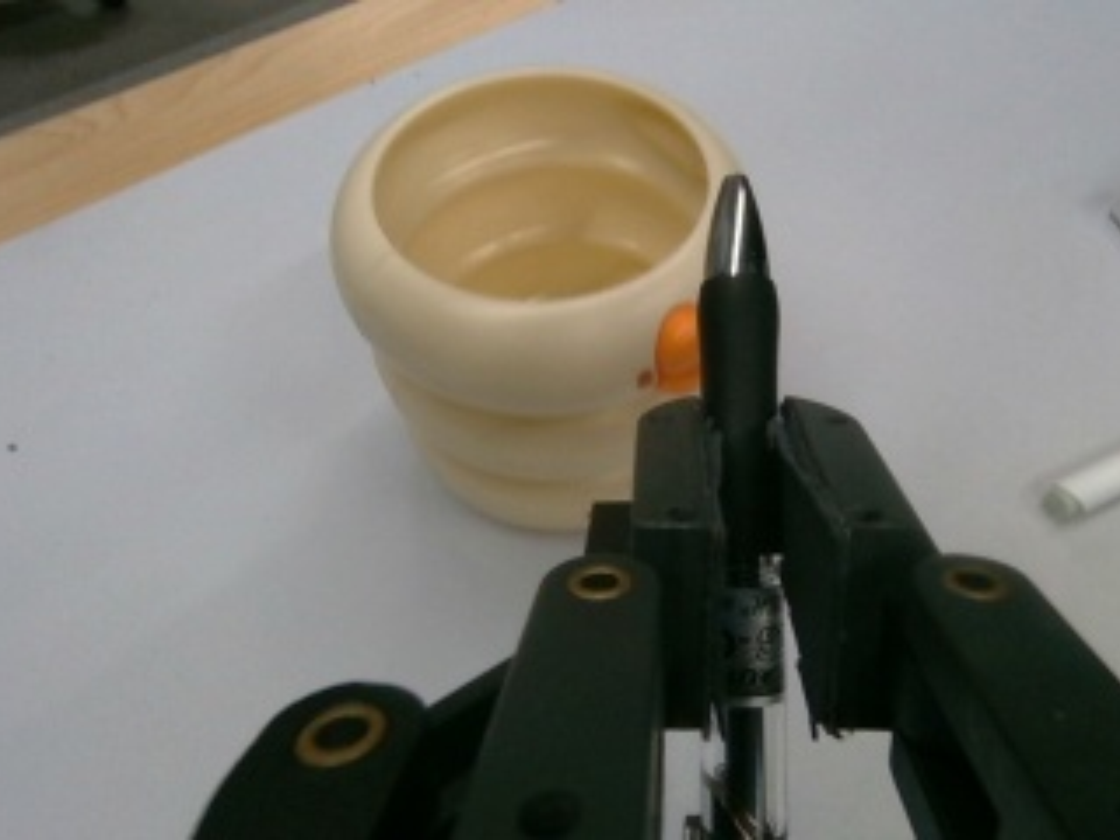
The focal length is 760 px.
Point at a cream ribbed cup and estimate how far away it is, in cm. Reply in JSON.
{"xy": [519, 229], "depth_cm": 21.8}
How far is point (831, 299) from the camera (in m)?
0.29
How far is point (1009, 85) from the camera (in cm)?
36.8
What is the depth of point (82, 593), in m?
0.22
